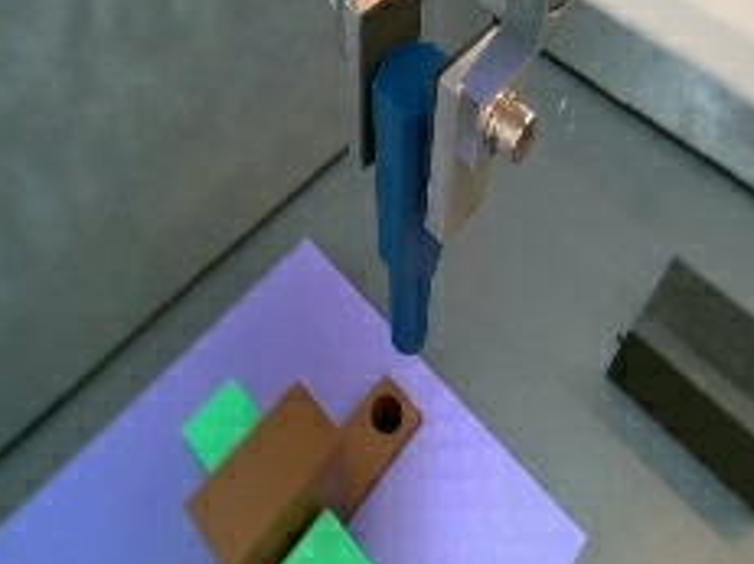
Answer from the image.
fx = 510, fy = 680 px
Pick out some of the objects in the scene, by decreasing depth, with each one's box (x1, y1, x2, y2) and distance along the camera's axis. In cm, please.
1. brown wooden block: [343, 378, 421, 518], 31.5 cm
2. green block: [183, 381, 261, 473], 24.4 cm

